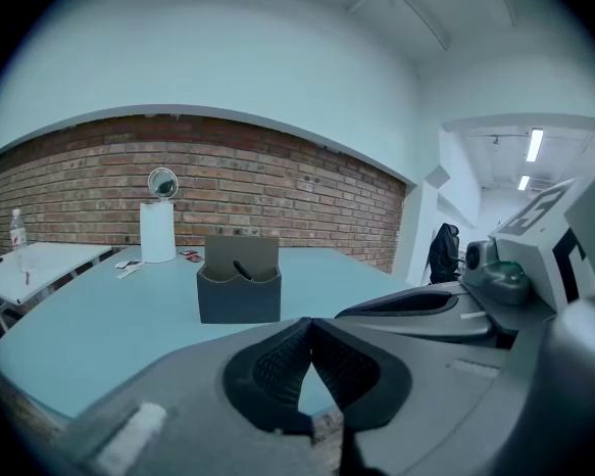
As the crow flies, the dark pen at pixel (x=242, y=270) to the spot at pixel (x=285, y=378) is 22.4 centimetres.
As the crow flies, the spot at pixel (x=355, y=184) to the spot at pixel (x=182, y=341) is 117.0 centimetres.
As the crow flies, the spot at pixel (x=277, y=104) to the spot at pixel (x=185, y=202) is 64.1 centimetres.
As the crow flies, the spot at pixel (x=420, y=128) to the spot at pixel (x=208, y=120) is 173.8 centimetres.
